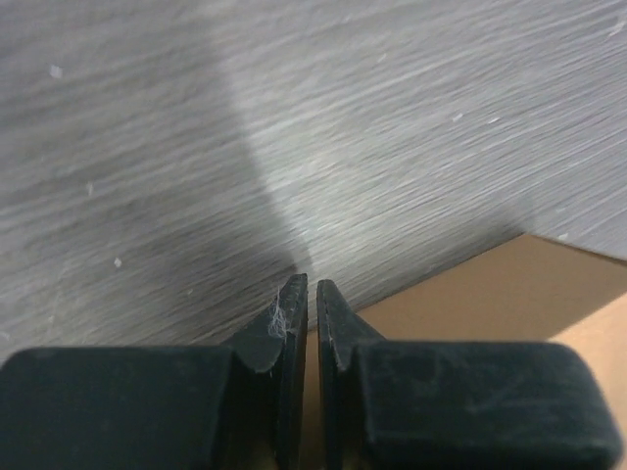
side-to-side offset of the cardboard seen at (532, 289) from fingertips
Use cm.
right: 10
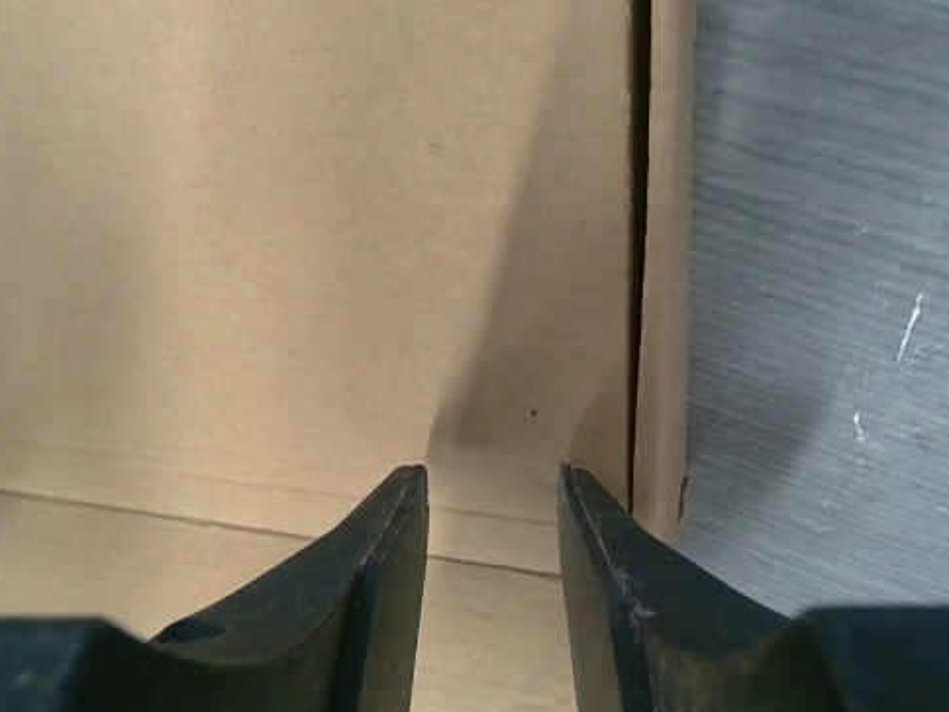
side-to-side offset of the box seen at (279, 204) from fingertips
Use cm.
left: 4
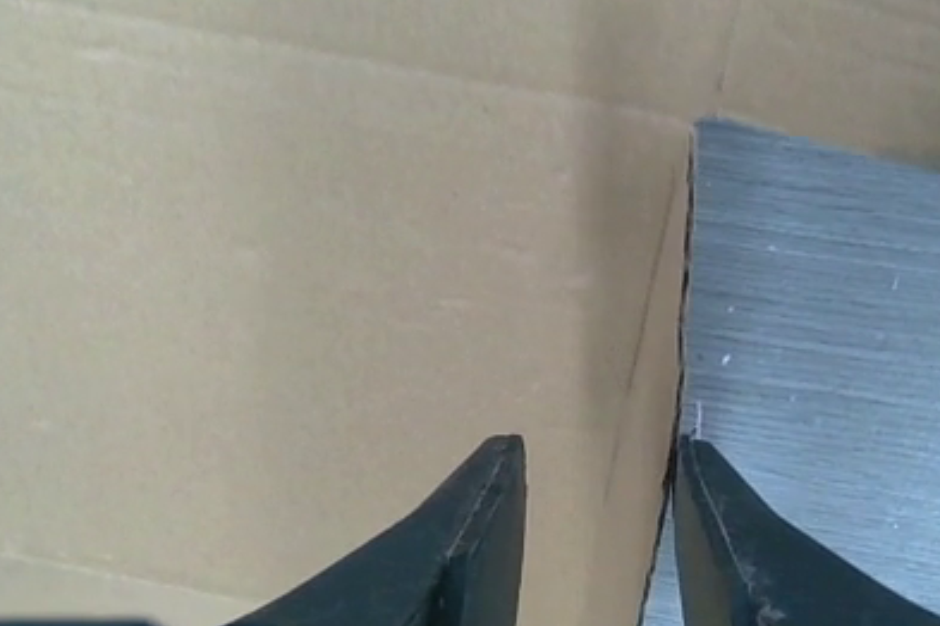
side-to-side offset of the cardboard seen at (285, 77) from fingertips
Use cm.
left: 9
